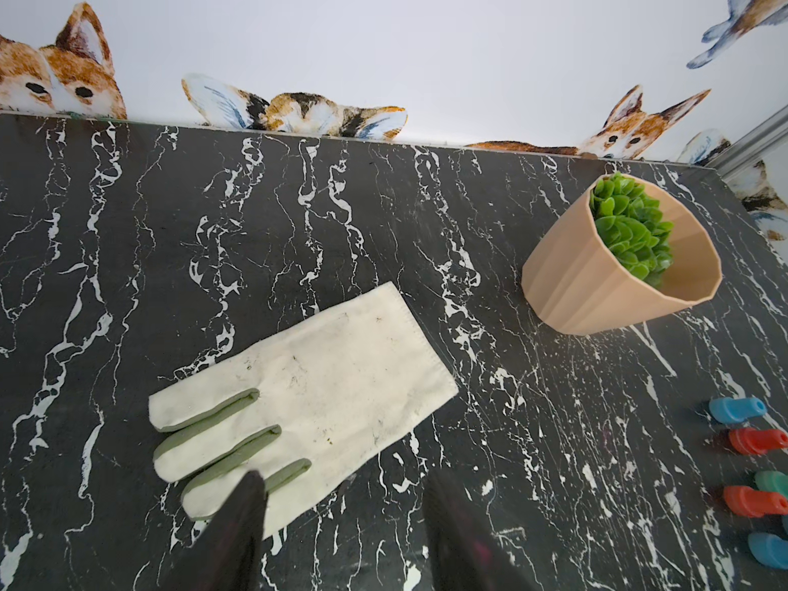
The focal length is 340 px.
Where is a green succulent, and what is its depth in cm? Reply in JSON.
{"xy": [633, 230], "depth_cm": 30.6}
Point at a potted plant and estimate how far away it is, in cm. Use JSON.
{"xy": [623, 262], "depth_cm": 30.6}
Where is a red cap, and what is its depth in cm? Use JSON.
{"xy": [751, 502], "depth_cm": 33.5}
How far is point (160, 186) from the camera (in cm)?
37.5
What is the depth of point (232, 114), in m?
0.446
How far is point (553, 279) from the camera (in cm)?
35.6
